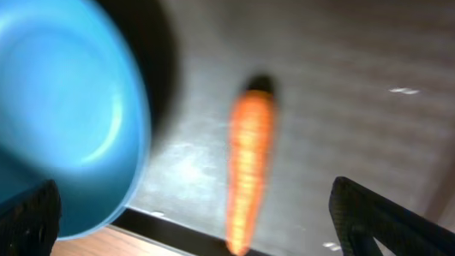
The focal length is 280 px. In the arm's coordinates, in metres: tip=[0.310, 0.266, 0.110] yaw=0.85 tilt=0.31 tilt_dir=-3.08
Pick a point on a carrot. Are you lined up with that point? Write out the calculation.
Carrot: at (253, 118)
Spot straight below the gripper: (224, 115)
Offset right in the image: about 0.021 m
Offset up in the image: about 0.005 m
Image right, in the arm's axes = (cos(yaw), sin(yaw)) = (cos(0.85), sin(0.85)) = (0.660, 0.751)
Image up, in the arm's axes = (-sin(yaw), cos(yaw)) = (-0.751, 0.660)
Move = offset right * image right + offset up * image up = 0.021 * (0.660, 0.751) + 0.005 * (-0.751, 0.660) = (0.010, 0.019) m
Goal = tip + move = (0.310, 0.266) + (0.010, 0.019) = (0.320, 0.285) m
Distance to move = sqrt(0.010^2 + 0.019^2) = 0.021 m
Lined up (within 0.02 m)? 0.021 >= 0.02, so no
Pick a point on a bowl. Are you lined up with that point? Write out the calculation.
Bowl: at (33, 109)
Spot straight below the gripper: (224, 115)
Offset right in the image: about -0.168 m
Offset up in the image: about -0.005 m (measured parallel to the ground, though from here the point appears above the landing spot)
Image right, in the arm's axes = (cos(yaw), sin(yaw)) = (cos(0.85), sin(0.85)) = (0.660, 0.751)
Image up, in the arm's axes = (-sin(yaw), cos(yaw)) = (-0.751, 0.660)
Move = offset right * image right + offset up * image up = -0.168 * (0.660, 0.751) + (-0.005) * (-0.751, 0.660) = (-0.107, -0.129) m
Goal = tip + move = (0.310, 0.266) + (-0.107, -0.129) = (0.203, 0.137) m
Distance to move = sqrt((-0.107)^2 + (-0.129)^2) = 0.168 m
Lined up (within 0.02 m)? 0.168 >= 0.02, so no
